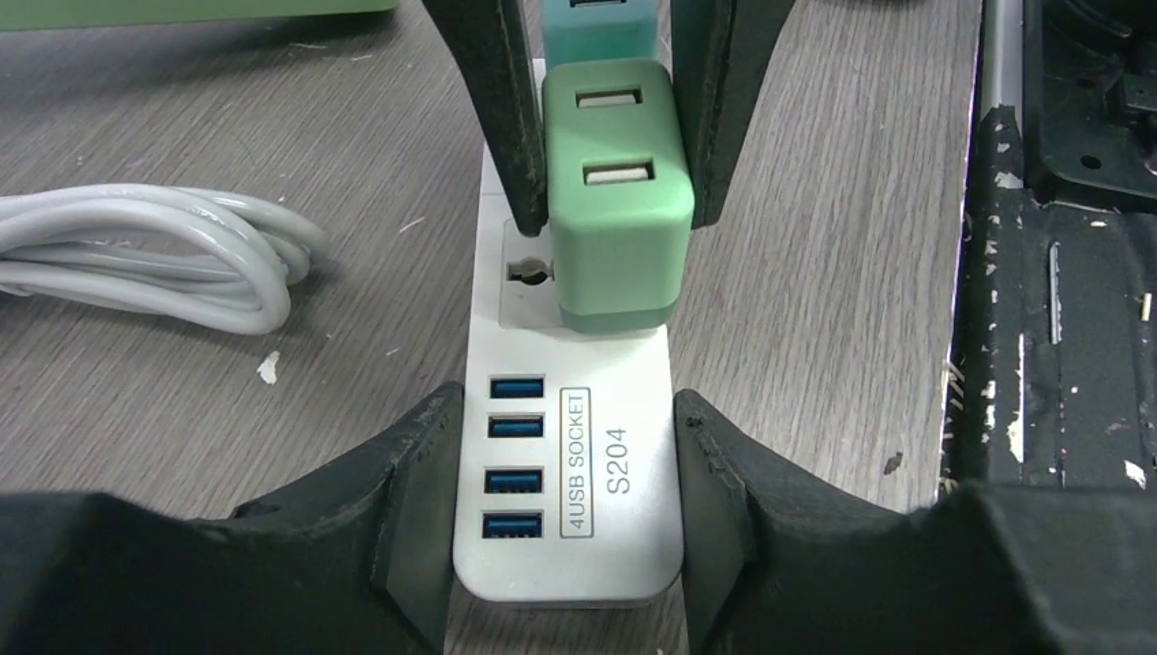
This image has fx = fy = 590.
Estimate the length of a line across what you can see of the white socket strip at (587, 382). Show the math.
True size ~ 4.8 cm
Edge pixels: (467, 374), (671, 388)
Size in the image = sqrt((671 - 467)**2 + (388 - 374)**2) = 204 px
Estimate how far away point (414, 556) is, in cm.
9.9
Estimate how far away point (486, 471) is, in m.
0.13
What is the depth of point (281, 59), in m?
0.25
